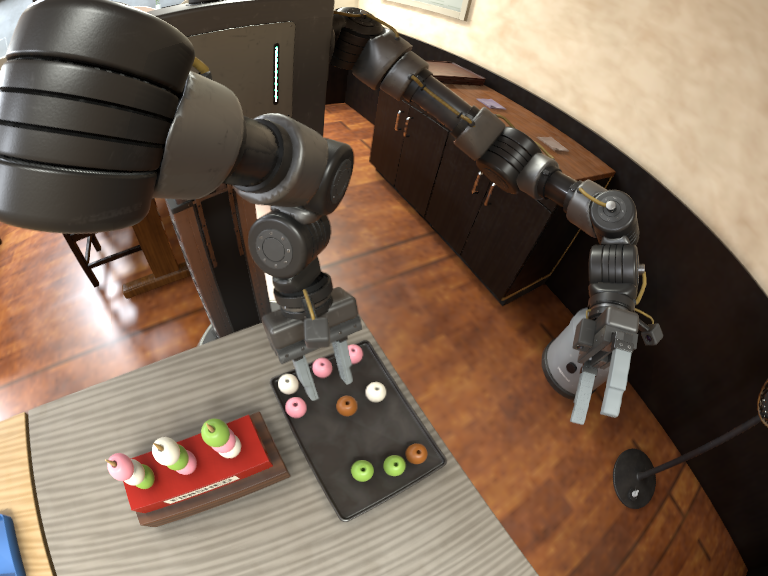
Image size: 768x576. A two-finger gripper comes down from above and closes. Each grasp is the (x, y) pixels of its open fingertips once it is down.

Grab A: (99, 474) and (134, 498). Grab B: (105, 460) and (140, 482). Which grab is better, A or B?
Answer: B

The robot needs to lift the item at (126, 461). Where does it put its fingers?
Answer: [[117, 488], [130, 447]]

